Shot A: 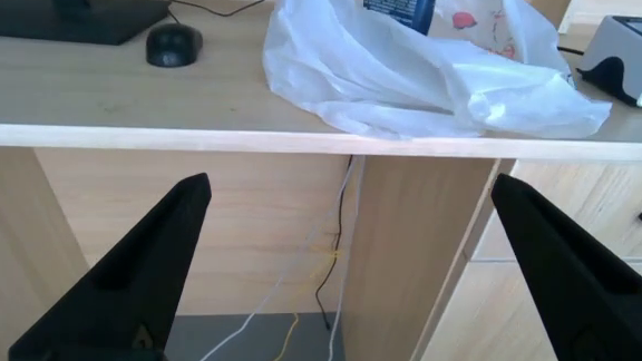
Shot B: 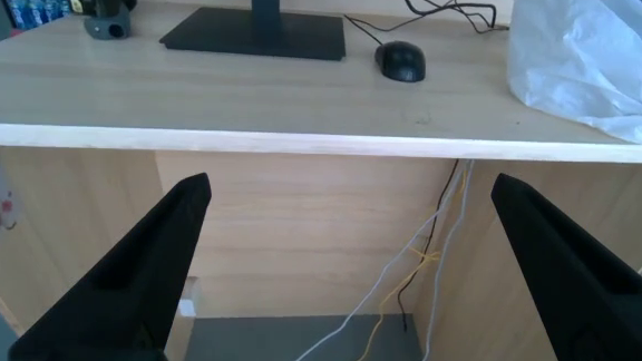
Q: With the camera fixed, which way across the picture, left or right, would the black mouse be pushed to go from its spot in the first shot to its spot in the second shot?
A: Right.
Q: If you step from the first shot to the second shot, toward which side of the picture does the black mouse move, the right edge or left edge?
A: Right edge.
